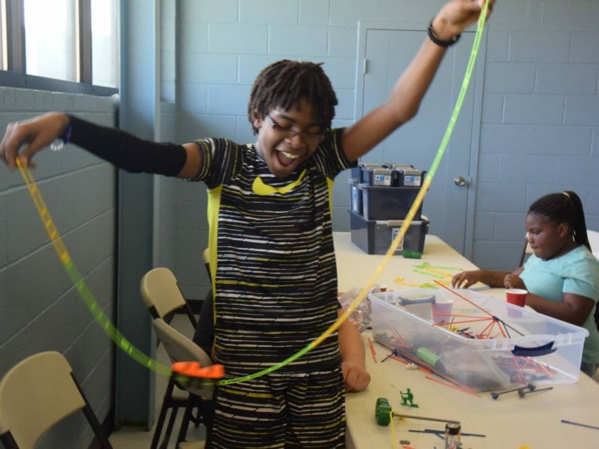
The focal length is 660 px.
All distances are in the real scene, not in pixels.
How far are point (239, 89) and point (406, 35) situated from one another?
1.26 meters

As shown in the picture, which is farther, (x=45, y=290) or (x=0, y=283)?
(x=45, y=290)

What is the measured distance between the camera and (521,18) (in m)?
4.69

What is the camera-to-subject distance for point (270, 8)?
4.65 metres

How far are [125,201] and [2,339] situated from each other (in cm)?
128

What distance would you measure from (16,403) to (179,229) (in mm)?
3436

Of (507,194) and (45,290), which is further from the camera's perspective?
(507,194)

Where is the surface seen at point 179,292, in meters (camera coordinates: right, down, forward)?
(-0.48, 0.27, 2.63)

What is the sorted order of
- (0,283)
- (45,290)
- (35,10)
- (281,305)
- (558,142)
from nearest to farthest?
(281,305)
(0,283)
(45,290)
(35,10)
(558,142)

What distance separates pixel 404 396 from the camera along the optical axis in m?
1.55

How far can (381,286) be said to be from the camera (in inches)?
102

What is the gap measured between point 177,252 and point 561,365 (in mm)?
3598

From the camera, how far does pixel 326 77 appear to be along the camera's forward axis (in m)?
1.43

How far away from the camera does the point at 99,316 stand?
235 centimetres

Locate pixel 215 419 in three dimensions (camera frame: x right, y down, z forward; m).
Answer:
(-0.18, 0.43, 1.43)

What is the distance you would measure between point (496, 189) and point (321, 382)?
3.77 metres

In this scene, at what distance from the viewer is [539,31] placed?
470 cm

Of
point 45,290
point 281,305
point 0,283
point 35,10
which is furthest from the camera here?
point 35,10

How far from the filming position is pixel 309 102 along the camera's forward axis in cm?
137

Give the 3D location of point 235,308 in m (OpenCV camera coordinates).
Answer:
(-0.14, 0.18, 1.41)

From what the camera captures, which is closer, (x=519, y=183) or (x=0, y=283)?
(x=0, y=283)

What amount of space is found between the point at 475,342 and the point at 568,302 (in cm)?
92

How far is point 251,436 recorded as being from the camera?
1400mm
